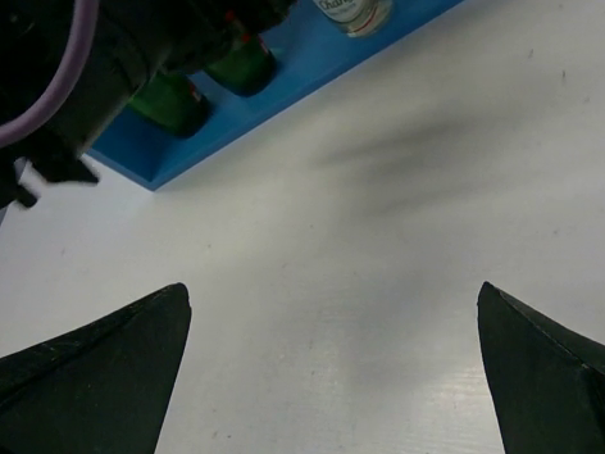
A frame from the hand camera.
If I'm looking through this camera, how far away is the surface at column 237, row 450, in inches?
Around 15.1 in
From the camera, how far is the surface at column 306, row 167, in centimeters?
Around 46.7 cm
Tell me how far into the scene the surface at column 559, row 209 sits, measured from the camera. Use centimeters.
Around 31.1 cm
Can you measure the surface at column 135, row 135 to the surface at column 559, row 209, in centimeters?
Around 46.9 cm
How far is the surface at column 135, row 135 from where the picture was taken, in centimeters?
Around 60.0 cm
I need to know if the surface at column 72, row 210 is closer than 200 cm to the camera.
Yes
